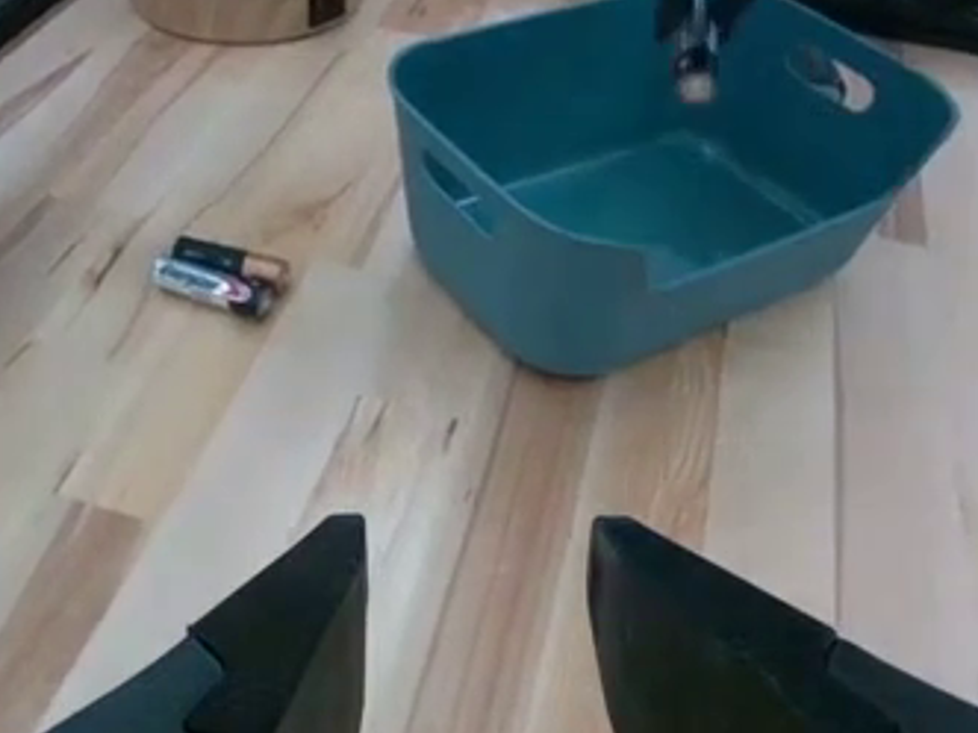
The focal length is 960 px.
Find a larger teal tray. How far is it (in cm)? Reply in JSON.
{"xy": [625, 216], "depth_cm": 43.5}
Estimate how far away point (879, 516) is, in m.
0.329
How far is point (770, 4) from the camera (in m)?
0.422
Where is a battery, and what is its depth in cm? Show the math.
Location: (240, 295)
Edge pixels: (155, 272), (271, 304)
Apparent size = sqrt((271 - 155)^2 + (304 - 272)^2) = 120 px
True size ≈ 5.1 cm
Depth = focal length * true size / apparent size = 960 * 5.1 / 120 = 40.8 cm
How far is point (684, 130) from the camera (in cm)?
47.0
